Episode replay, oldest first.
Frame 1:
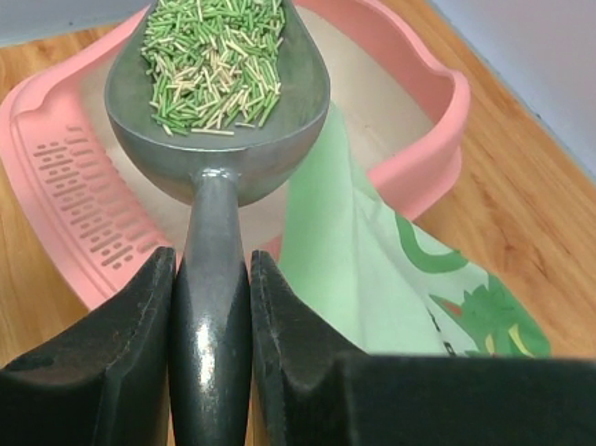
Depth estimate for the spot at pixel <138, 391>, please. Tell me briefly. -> I'd say 8.3 centimetres.
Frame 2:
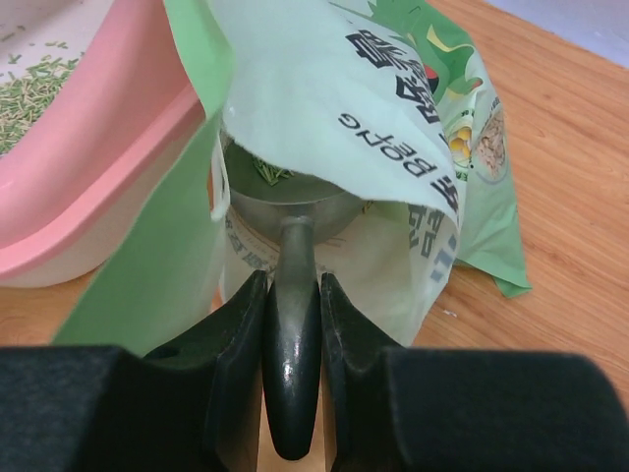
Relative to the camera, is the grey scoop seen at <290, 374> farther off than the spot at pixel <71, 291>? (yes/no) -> no
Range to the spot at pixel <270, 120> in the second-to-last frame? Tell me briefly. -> 22.0 centimetres.
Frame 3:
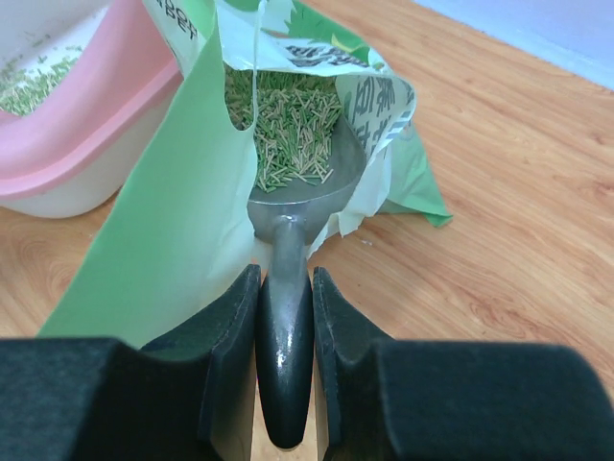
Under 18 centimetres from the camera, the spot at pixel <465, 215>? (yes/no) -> no
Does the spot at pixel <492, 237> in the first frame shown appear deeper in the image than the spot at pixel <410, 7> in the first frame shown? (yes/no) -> no
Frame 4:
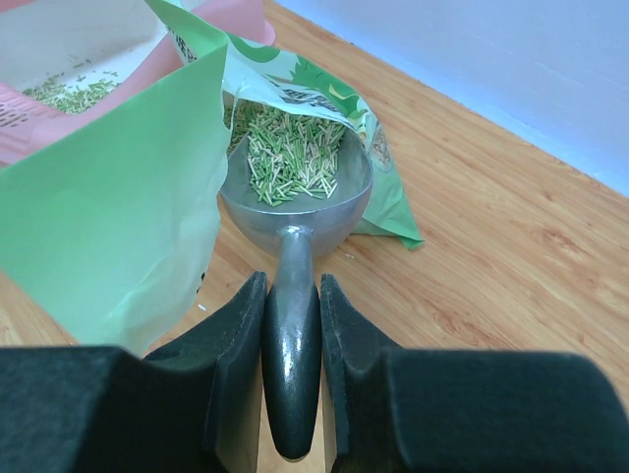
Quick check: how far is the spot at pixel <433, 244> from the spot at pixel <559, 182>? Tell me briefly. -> roughly 23.6 centimetres
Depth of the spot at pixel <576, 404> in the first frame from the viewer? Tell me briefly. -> It's 3.5 centimetres away.
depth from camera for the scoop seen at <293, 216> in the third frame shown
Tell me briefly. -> The camera is 17.1 centimetres from the scoop seen at <293, 216> in the third frame shown.
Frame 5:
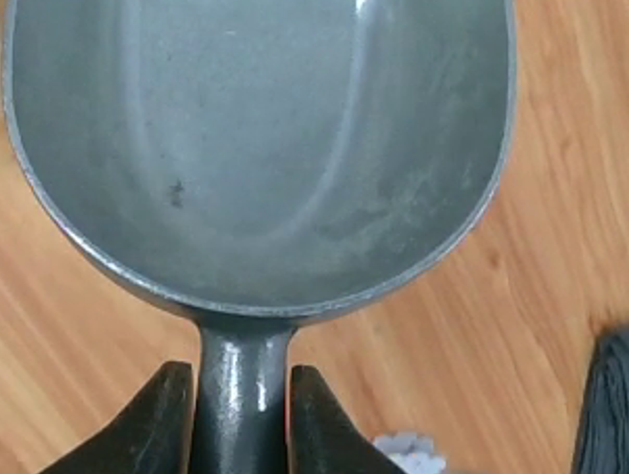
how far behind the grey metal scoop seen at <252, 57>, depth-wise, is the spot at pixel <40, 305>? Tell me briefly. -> Looks like 24.8 centimetres.
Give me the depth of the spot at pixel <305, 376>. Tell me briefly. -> Estimated at 13.0 centimetres.
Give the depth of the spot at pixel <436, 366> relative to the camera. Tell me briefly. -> Around 51.1 centimetres.
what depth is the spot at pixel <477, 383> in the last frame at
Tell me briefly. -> It's 52.7 centimetres away.
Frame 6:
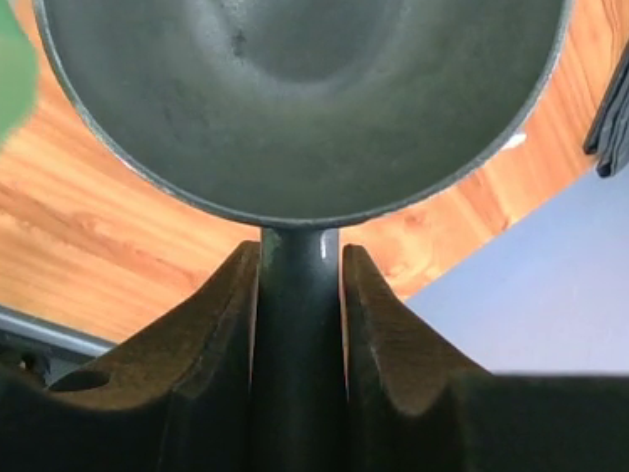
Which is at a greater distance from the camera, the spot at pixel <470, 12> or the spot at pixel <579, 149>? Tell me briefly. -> The spot at pixel <579, 149>, I'd say.
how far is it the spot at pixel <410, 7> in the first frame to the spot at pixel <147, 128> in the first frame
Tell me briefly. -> Just about 63.7 centimetres.
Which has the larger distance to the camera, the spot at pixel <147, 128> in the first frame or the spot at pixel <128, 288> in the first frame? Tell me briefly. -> The spot at pixel <147, 128> in the first frame is the more distant one.
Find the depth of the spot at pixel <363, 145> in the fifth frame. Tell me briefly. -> It's about 15.1 centimetres away.
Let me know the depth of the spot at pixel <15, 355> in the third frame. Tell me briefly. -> Somewhere near 3.3 centimetres.
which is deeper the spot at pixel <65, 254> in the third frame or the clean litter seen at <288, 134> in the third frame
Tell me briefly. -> It would be the spot at pixel <65, 254> in the third frame.
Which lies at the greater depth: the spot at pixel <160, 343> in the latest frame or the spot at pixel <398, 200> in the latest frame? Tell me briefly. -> The spot at pixel <398, 200> in the latest frame is more distant.
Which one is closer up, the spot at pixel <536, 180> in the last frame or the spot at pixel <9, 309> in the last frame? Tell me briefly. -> Pretty sure it's the spot at pixel <9, 309> in the last frame.
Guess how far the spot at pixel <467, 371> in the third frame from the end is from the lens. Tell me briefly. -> 3.3 centimetres or so.
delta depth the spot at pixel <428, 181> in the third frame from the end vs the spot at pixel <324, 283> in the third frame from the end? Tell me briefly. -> Looks like 34.6 centimetres.
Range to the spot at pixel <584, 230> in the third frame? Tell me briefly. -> I'd say 34.4 centimetres.
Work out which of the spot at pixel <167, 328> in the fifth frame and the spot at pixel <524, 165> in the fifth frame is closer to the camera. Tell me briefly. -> The spot at pixel <167, 328> in the fifth frame is the nearer one.
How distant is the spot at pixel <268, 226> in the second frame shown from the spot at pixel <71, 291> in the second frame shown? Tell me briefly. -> 16.9 centimetres
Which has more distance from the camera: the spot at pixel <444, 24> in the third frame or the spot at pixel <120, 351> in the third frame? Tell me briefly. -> The spot at pixel <444, 24> in the third frame.
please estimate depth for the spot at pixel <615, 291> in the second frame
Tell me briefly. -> It's about 28.0 centimetres away.
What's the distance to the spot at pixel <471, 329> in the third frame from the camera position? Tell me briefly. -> Around 29.6 centimetres.
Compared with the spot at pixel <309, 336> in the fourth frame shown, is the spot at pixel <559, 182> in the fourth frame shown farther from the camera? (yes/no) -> yes
